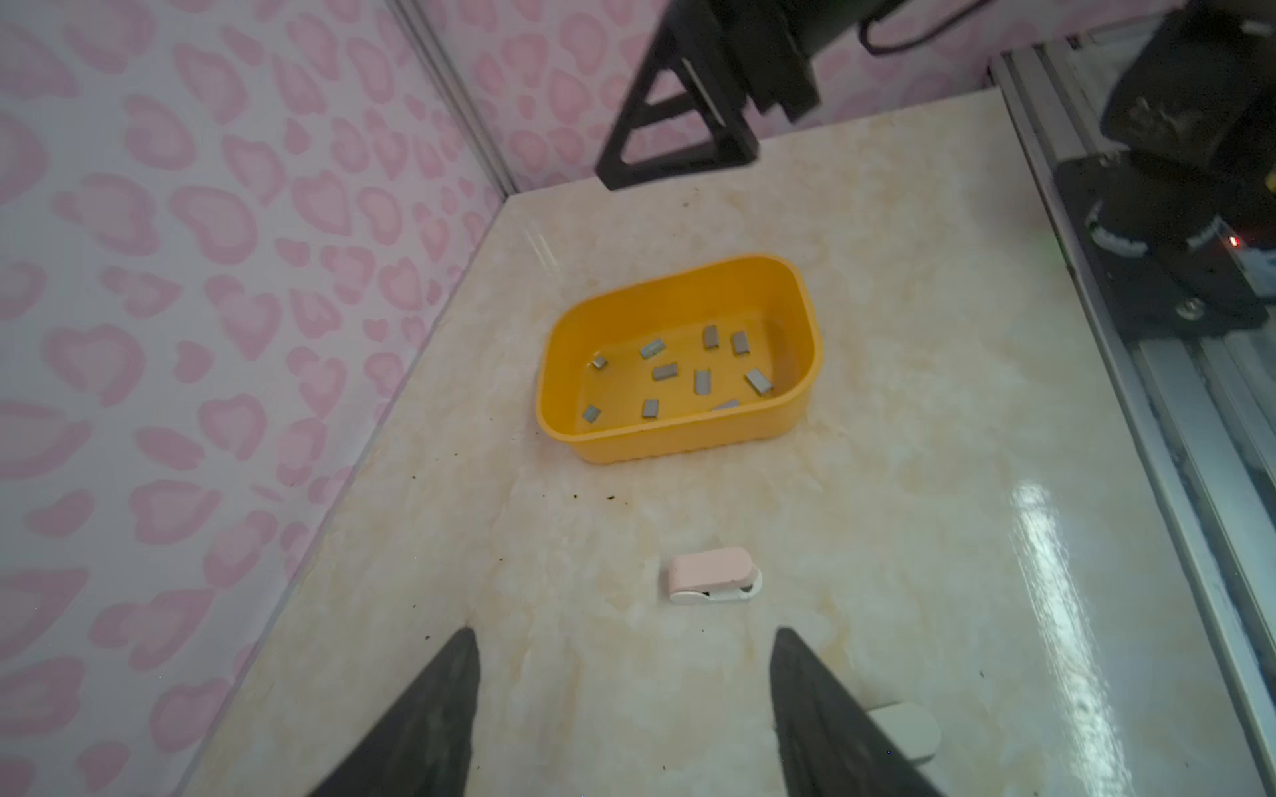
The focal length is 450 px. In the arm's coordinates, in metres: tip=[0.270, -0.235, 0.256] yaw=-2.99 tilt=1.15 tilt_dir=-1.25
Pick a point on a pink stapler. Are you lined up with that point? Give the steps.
Pink stapler: pixel (715, 576)
Where the gripper would land if lowered straight down: (760, 727)
Offset right in the image ≈ -0.014 m
Offset up in the image ≈ 0.082 m
Image right, in the arm's axes = (cos(yaw), sin(yaw)) = (cos(-2.99), sin(-2.99)) = (-0.989, -0.151)
Image up, in the arm's axes = (-sin(yaw), cos(yaw)) = (0.151, -0.989)
Move = offset right * image right + offset up * image up = -0.014 * (-0.989, -0.151) + 0.082 * (0.151, -0.989) = (0.026, -0.079) m
Target = tip + move = (0.270, -0.235) + (0.026, -0.079) = (0.296, -0.314) m
Length of the move = sqrt(0.026^2 + (-0.079)^2) = 0.083 m
Lined up (within 0.02 m)? 0.083 >= 0.02, so no
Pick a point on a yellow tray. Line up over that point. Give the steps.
Yellow tray: pixel (746, 291)
Where the gripper would land if lowered straight down: (760, 727)
Offset right in the image ≈ 0.054 m, after correcting for the viewing angle (in raw pixels, the point is left of the landing spot)
Offset up in the image ≈ 0.327 m
Image right, in the arm's axes = (cos(yaw), sin(yaw)) = (cos(-2.99), sin(-2.99)) = (-0.989, -0.151)
Image up, in the arm's axes = (-sin(yaw), cos(yaw)) = (0.151, -0.989)
Move = offset right * image right + offset up * image up = 0.054 * (-0.989, -0.151) + 0.327 * (0.151, -0.989) = (-0.004, -0.332) m
Target = tip + move = (0.270, -0.235) + (-0.004, -0.332) = (0.266, -0.567) m
Length of the move = sqrt((-0.004)^2 + (-0.332)^2) = 0.332 m
Already lined up (within 0.02 m)? 0.332 >= 0.02, so no
